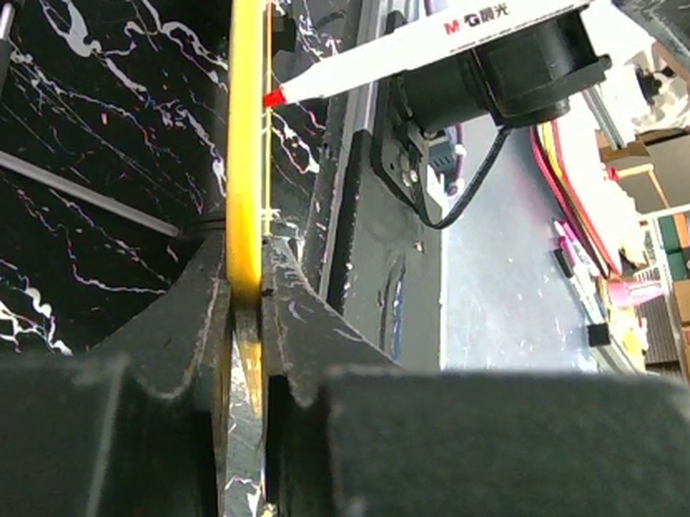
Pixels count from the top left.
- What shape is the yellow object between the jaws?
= It is a long, straight, narrow strip.
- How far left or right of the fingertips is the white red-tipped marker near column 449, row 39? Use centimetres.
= right: 4.6
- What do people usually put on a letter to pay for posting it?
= A postage stamp
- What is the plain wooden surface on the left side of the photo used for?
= The surface on the left isn't plain wood; it is black with white marble-like veins, and its use isn't clear.
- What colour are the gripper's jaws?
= The gripper's jaws are black.
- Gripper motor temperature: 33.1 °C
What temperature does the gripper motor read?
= 33.1 °C
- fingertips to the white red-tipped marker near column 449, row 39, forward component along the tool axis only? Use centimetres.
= 3.5
